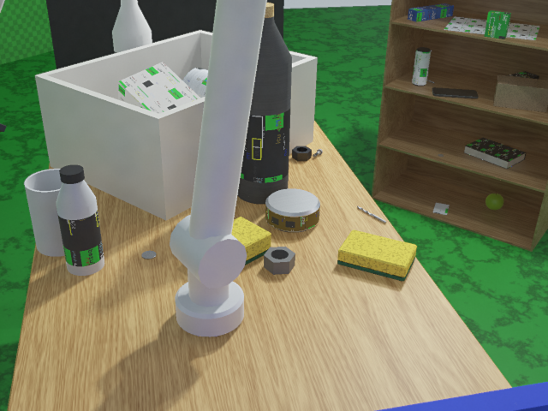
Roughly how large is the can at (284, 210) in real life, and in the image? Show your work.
Actual size ≈ 8.2 cm
Endpoints: (265, 210), (319, 210)
Size in pixels = 319 - 265 = 54 px
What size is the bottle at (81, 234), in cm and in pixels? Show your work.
Actual size ≈ 15.2 cm
Endpoints: (70, 166), (88, 274)
Size in pixels = sqrt((88 - 70)^2 + (274 - 166)^2) = 109 px
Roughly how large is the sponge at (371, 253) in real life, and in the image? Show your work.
Actual size ≈ 10.0 cm
Endpoints: (341, 246), (412, 263)
Size in pixels = sqrt((412 - 341)^2 + (263 - 246)^2) = 73 px
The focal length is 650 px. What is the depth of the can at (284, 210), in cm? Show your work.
Depth = focal length * actual size / size in pixels = 650 * 8.2 / 54 = 98.7 cm
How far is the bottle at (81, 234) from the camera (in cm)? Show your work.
Depth = focal length * actual size / size in pixels = 650 * 15.2 / 109 = 90.6 cm
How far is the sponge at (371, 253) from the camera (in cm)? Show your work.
Depth = focal length * actual size / size in pixels = 650 * 10.0 / 73 = 89.0 cm
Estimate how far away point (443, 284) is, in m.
2.137
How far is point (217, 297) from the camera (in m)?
0.768
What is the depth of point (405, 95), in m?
2.596
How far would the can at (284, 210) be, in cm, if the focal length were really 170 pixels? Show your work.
Depth = focal length * actual size / size in pixels = 170 * 8.2 / 54 = 25.8 cm
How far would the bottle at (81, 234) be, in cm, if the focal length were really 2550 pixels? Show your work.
Depth = focal length * actual size / size in pixels = 2550 * 15.2 / 109 = 355.6 cm
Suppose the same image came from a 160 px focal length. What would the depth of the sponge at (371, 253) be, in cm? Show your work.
Depth = focal length * actual size / size in pixels = 160 * 10.0 / 73 = 21.9 cm
